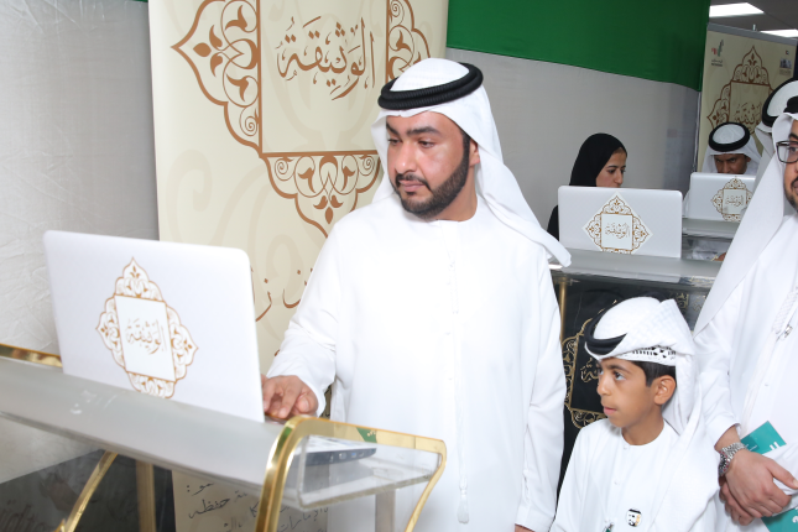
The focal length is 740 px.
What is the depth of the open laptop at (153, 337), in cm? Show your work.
Endpoints: (55, 326), (255, 326)
Real span ≈ 25.1 cm
Apparent span = 255 - 55 = 200 px
Depth = focal length * real span / apparent span = 740 * 25.1 / 200 = 92.9 cm
